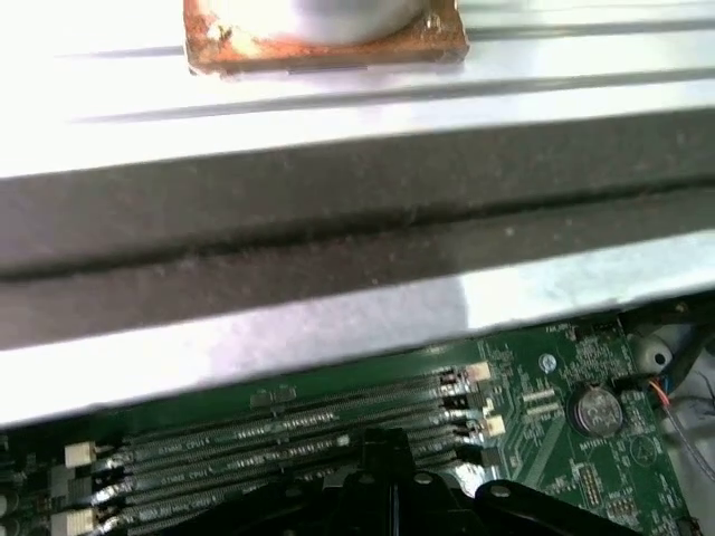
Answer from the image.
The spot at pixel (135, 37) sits 235 mm from the camera.
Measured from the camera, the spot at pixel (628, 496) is 183 mm away.
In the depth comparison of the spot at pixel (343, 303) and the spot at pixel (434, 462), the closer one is the spot at pixel (343, 303).
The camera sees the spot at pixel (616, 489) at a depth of 183 mm.
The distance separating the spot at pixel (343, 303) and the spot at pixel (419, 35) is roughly 257 mm.
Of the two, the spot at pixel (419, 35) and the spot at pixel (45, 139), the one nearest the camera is the spot at pixel (45, 139).
